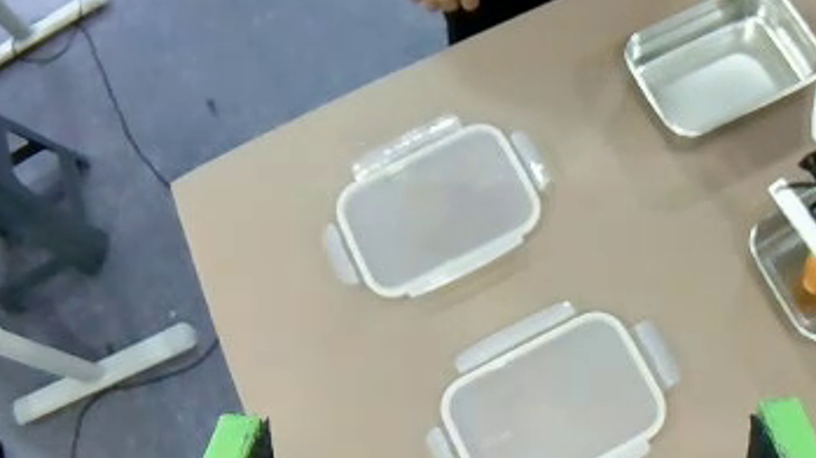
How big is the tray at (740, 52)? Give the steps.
Physical span ≈ 18.4 cm
Edge pixels: (645, 95), (805, 21)
Apparent span = sqrt((805 - 645)^2 + (95 - 21)^2) = 176 px
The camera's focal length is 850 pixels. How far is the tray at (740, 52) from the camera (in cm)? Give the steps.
Depth = focal length * physical span / apparent span = 850 * 18.4 / 176 = 88.9 cm
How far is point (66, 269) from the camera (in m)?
1.830
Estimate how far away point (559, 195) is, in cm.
83.3
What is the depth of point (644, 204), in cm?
82.3
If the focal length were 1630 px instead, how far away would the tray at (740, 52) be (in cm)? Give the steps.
Depth = focal length * physical span / apparent span = 1630 * 18.4 / 176 = 170.4 cm
